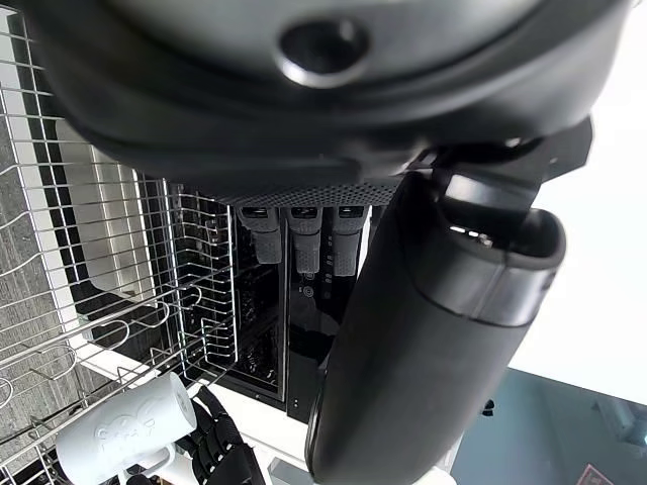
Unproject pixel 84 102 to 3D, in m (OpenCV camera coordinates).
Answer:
(-0.044, -0.026, 0.053)

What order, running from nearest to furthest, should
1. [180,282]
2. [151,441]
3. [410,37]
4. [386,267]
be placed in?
[410,37]
[386,267]
[151,441]
[180,282]

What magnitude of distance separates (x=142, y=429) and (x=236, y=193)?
0.34 meters

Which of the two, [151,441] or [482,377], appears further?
[151,441]

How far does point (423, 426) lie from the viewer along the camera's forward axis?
74 mm

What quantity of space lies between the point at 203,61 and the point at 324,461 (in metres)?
0.10

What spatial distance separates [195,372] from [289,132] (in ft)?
2.05

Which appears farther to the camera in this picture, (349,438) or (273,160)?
(349,438)

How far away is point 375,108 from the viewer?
48 mm

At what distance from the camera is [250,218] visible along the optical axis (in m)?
0.12

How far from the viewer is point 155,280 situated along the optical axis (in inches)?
20.78

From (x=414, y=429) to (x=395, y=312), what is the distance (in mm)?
34

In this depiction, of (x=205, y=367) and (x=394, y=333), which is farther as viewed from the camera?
(x=205, y=367)

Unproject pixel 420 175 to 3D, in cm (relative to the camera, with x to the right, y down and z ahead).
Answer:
(1.7, -1.7, 6.4)

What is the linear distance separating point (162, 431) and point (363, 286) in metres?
0.35

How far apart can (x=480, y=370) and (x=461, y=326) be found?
0.01 metres

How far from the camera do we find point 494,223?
2.32 inches

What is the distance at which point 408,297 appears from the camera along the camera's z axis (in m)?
0.06

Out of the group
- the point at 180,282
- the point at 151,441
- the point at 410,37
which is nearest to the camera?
the point at 410,37

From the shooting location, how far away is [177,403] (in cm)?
32.1

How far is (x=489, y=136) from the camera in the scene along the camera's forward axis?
5.3 centimetres

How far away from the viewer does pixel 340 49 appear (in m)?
0.04

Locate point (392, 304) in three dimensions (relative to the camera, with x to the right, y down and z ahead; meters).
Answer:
(0.011, 0.010, 0.063)
